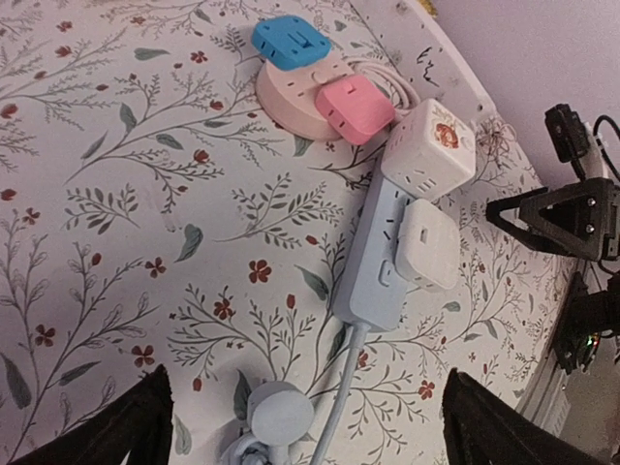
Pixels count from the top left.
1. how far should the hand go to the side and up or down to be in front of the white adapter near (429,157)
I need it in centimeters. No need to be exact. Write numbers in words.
right by nine centimetres; up by four centimetres
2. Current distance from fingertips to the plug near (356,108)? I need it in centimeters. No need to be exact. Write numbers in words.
twenty-two centimetres
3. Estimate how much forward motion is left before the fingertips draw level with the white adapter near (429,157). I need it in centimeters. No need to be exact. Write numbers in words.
sixteen centimetres
